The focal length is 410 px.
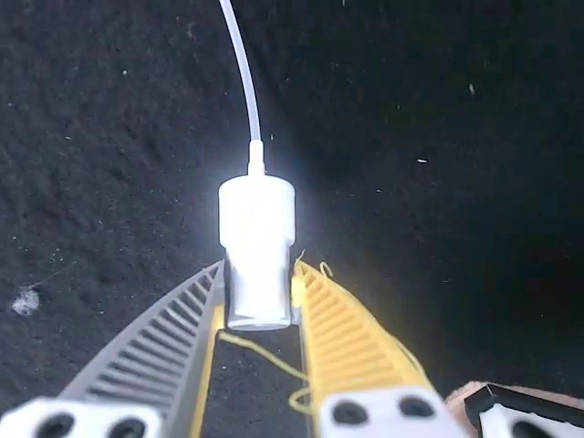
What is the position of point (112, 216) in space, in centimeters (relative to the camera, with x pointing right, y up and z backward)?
(-6.9, -0.1, -17.1)

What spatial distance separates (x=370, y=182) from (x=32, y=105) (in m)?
0.133

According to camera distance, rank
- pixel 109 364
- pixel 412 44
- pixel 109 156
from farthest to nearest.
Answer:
pixel 109 156, pixel 412 44, pixel 109 364

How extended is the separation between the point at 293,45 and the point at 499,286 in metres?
0.122

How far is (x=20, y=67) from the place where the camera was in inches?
6.17

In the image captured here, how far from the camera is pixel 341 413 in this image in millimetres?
76

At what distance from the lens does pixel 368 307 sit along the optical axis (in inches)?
6.81

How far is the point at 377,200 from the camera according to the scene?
159mm

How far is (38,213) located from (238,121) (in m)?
0.094

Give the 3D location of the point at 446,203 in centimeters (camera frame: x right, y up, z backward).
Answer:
(6.3, 0.4, -15.7)

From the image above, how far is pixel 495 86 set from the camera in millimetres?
144

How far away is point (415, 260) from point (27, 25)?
0.171 m

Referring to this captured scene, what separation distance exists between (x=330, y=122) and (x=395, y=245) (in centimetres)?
5.4

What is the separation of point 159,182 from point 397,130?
0.094m

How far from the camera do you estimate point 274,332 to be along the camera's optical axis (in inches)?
7.14

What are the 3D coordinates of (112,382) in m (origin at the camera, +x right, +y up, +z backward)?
(-0.032, -0.033, -0.081)

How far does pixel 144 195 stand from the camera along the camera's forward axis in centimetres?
16.7

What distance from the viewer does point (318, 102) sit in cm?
15.1

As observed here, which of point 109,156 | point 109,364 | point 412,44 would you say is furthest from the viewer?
point 109,156

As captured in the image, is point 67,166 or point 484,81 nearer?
point 484,81

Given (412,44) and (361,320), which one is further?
(412,44)

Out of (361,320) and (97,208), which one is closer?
(361,320)

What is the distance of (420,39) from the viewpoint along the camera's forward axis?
0.464 feet
